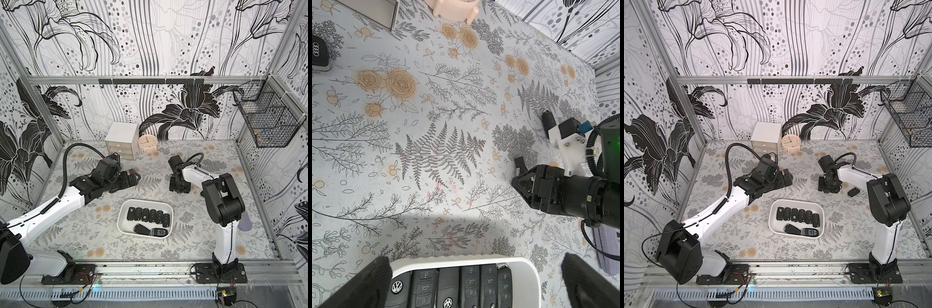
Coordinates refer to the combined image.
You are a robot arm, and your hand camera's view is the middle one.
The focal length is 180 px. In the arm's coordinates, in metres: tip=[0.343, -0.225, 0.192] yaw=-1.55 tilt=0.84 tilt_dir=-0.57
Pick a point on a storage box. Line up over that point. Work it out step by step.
Storage box: at (464, 262)
Where the gripper would land: (403, 224)
Error right in the image ~ 0.059 m
Error up in the image ~ -0.037 m
Image right, in the arm's axes = (cos(yaw), sin(yaw)) = (cos(-1.55), sin(-1.55)) = (0.021, -1.000)
Image up, in the arm's axes = (-sin(yaw), cos(yaw)) = (1.000, 0.021)
Move = error right * image right + error up * image up = 0.059 * (0.021, -1.000) + (-0.037) * (1.000, 0.021) = (-0.036, -0.060) m
New position = tip + move = (0.343, -0.225) + (-0.036, -0.060) = (0.307, -0.285) m
Distance to move = sqrt((-0.036)**2 + (-0.060)**2) = 0.070 m
Lined up before moving (within 0.02 m)? 0.070 >= 0.02, so no
